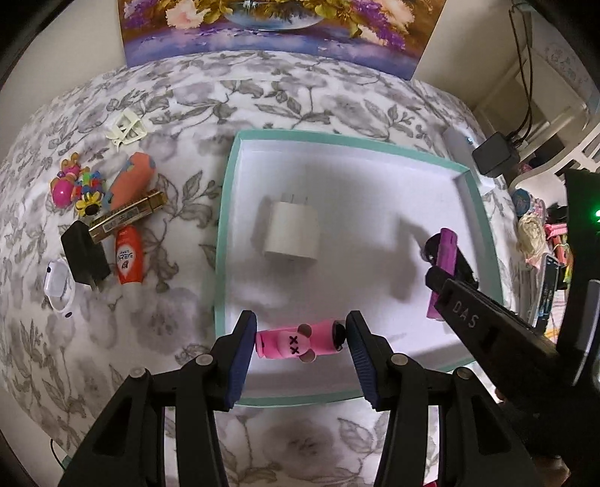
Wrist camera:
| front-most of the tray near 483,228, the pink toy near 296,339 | The pink toy |
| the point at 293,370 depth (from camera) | 17 cm |
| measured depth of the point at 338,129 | 24 cm |
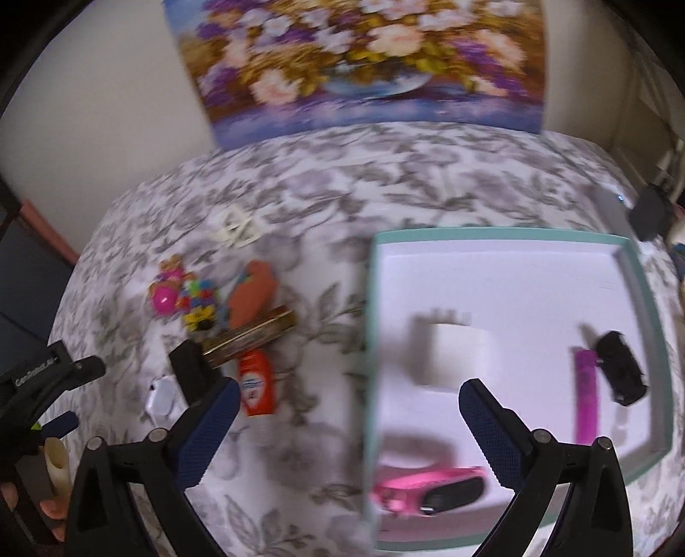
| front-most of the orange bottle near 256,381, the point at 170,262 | The orange bottle near 256,381 |
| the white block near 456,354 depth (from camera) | 15 cm |
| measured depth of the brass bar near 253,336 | 19 cm |
